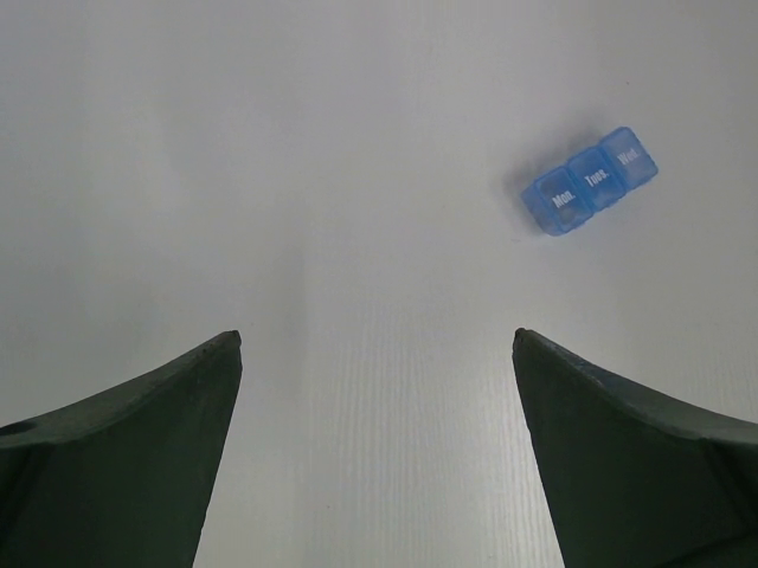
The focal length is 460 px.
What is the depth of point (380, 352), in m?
0.281
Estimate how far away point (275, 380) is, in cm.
27.0
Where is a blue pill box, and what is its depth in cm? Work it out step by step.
Location: (611, 168)
Endpoints: (534, 217), (642, 148)
Size in pixels = √((642 - 534)² + (217 - 148)²) = 128 px
Physical size ≈ 8.4 cm
Distance = focal length × physical size / size in pixels = 460 × 8.4 / 128 = 30.2 cm
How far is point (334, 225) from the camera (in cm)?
28.8
